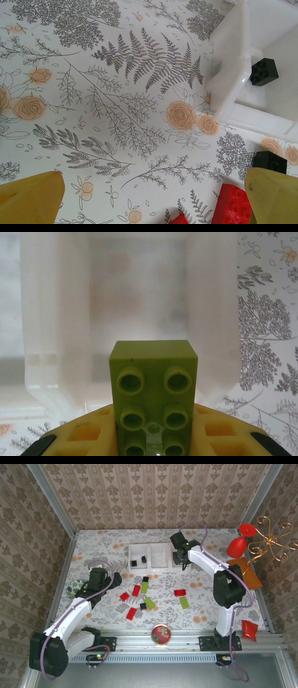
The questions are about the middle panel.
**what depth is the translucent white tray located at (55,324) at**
10.5 centimeters

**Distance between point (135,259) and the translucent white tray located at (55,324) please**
11.7 centimeters

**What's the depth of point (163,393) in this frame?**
6.9 centimeters

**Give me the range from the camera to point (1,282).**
17.3 centimeters

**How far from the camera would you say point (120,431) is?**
7.4 centimeters

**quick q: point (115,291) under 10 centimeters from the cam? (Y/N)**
N

